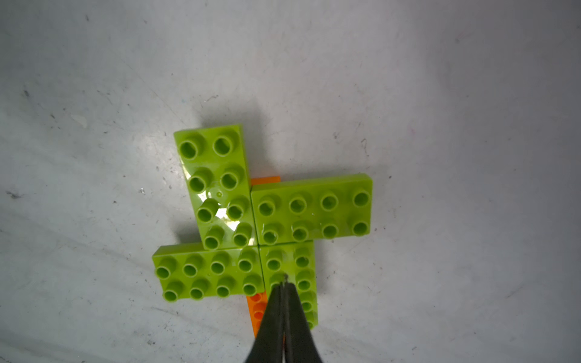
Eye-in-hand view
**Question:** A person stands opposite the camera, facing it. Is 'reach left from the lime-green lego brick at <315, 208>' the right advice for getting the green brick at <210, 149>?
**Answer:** no

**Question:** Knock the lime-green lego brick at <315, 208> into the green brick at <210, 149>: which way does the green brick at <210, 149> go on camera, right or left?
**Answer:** left

